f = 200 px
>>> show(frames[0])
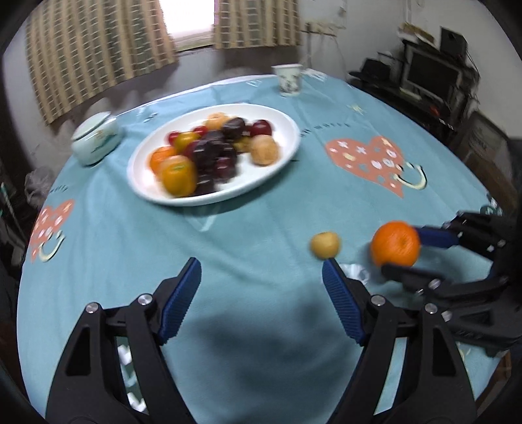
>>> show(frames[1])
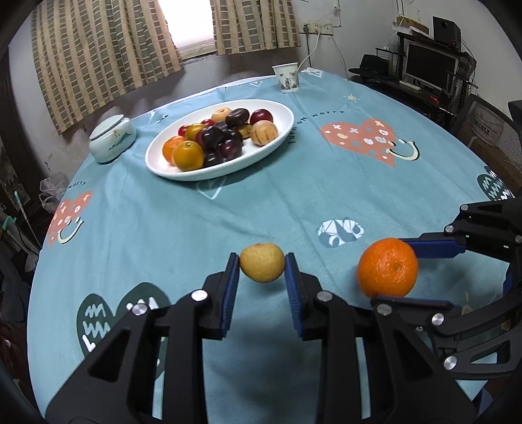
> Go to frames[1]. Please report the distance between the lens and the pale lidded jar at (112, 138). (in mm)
349 mm.
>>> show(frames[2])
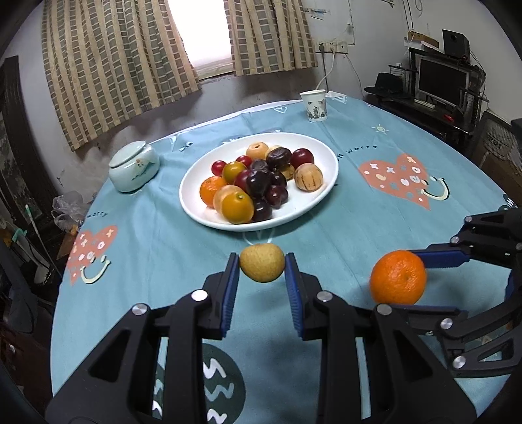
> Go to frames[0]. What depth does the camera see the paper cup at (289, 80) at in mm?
419 mm.
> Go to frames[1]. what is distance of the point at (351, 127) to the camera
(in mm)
311 mm.
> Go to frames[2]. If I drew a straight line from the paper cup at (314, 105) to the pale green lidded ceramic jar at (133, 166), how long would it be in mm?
464 mm.
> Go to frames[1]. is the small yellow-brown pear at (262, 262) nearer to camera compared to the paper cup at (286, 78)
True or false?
True.
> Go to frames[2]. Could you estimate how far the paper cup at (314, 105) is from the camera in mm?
465 mm.
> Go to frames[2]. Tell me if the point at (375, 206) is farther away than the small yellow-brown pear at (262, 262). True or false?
True.
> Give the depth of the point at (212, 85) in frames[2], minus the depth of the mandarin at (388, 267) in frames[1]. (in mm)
825 mm.
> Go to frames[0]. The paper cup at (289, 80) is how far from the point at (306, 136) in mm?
220 mm.
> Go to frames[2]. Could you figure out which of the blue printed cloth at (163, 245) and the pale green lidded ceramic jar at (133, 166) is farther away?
The pale green lidded ceramic jar.
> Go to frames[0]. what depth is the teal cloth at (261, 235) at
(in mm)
196 mm.
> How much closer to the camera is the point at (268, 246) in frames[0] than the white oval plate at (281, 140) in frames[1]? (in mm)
65 mm.
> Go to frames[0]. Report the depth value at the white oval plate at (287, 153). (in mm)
225 mm.
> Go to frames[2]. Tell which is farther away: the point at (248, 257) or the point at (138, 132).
The point at (138, 132).
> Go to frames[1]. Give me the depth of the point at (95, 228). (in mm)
225 mm.
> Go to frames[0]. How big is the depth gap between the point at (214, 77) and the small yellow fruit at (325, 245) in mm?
743 mm.
